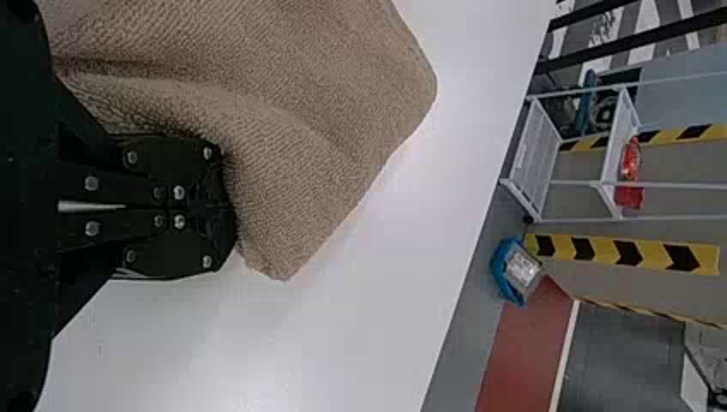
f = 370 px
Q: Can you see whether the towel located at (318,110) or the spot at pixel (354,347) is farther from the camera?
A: The spot at pixel (354,347).
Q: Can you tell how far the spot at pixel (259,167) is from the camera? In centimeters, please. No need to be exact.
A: 20 centimetres.
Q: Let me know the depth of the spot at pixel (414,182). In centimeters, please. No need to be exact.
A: 32 centimetres.
